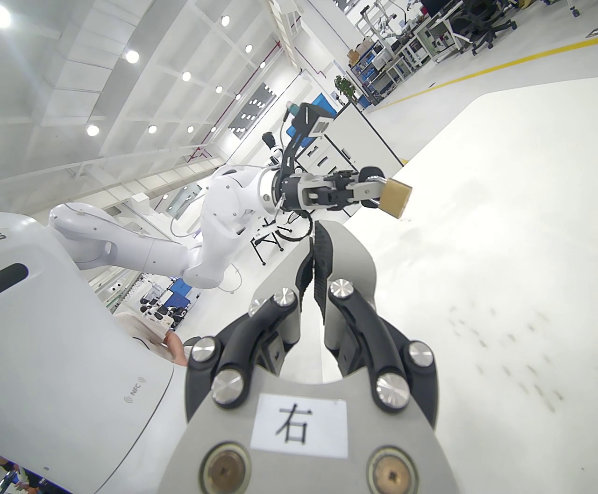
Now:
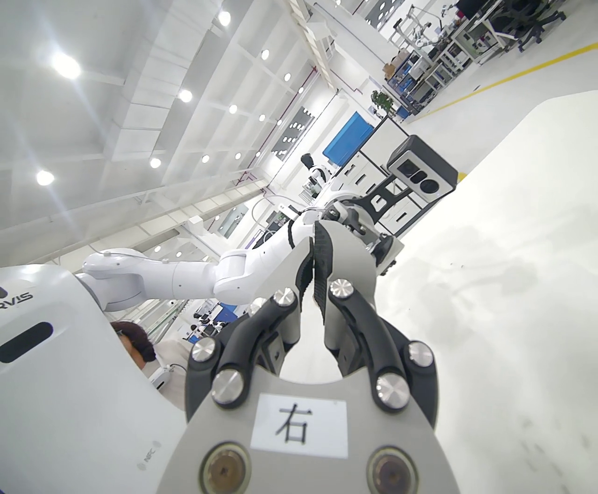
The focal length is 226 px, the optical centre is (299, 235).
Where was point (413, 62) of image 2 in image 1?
[376, 52]
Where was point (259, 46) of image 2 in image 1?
[219, 11]
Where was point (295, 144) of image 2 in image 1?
[254, 122]
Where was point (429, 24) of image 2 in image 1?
[394, 16]
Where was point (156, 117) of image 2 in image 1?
[95, 77]
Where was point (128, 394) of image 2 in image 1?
[108, 343]
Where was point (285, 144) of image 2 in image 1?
[243, 121]
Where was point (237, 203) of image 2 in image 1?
[188, 182]
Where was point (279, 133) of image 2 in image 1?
[238, 108]
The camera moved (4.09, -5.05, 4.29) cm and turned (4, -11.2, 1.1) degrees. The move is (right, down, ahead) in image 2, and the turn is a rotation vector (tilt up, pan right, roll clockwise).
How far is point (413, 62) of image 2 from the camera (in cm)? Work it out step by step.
Match in image 1: (376, 52)
Lens distortion: too large to triangulate
Depth ≈ 406.4 cm
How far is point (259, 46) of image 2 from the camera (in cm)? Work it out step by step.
Match in image 1: (219, 11)
Lens distortion: too large to triangulate
Depth ≈ 370.1 cm
